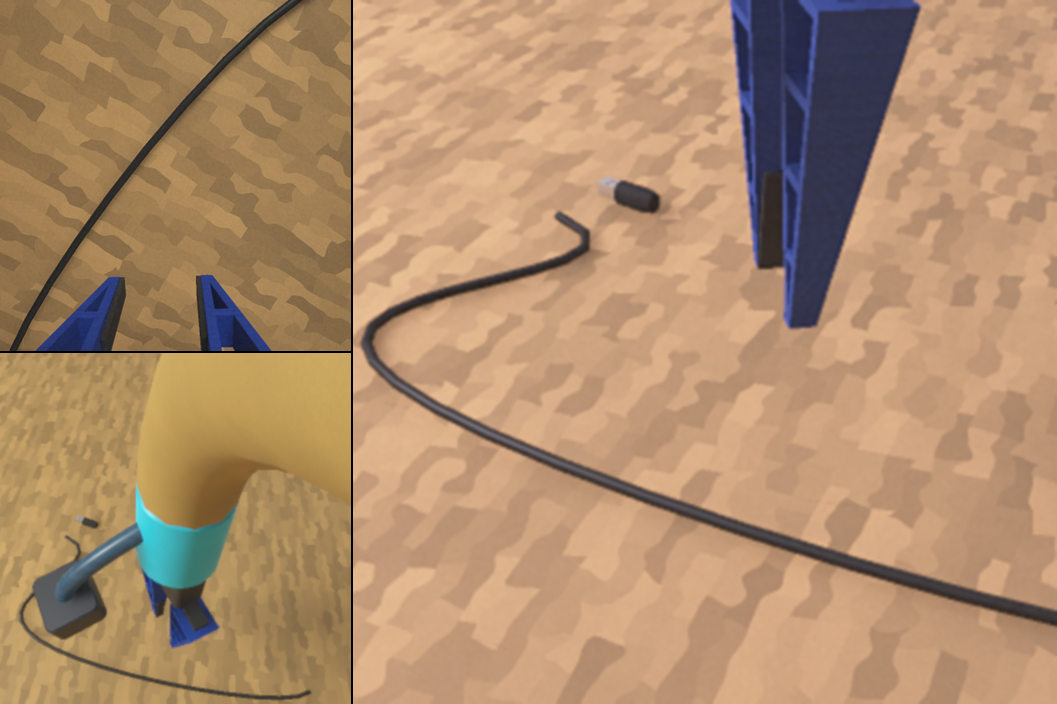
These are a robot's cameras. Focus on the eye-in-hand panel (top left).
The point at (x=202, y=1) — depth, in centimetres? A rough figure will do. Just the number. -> 18
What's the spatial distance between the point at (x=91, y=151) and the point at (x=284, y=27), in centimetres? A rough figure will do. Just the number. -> 14
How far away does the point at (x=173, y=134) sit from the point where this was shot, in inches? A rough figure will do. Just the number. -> 8
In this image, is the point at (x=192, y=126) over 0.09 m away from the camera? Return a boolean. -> true
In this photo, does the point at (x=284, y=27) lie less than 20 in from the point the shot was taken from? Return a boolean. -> true
